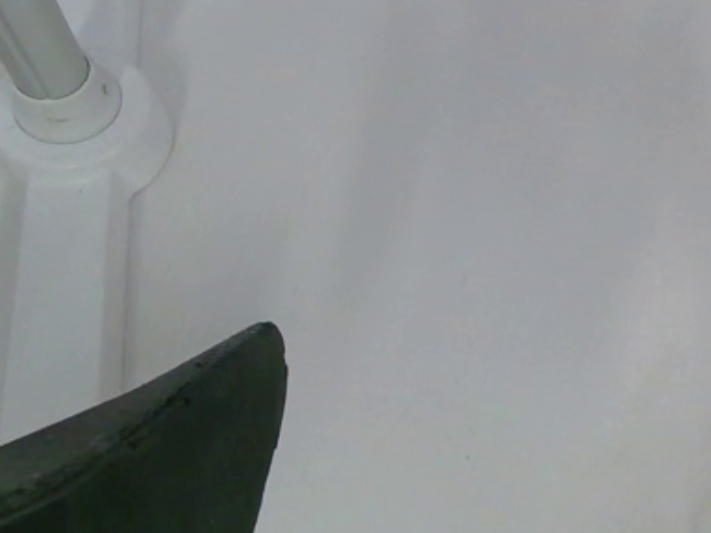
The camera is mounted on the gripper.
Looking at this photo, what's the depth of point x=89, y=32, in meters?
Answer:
0.351 meters.
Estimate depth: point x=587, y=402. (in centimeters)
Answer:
28.7 centimeters.
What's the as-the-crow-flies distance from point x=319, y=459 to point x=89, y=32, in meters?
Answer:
0.199 meters.
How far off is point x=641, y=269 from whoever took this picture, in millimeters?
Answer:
307 millimeters.
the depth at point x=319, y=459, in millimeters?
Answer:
288 millimeters.
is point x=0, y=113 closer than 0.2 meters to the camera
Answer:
No.
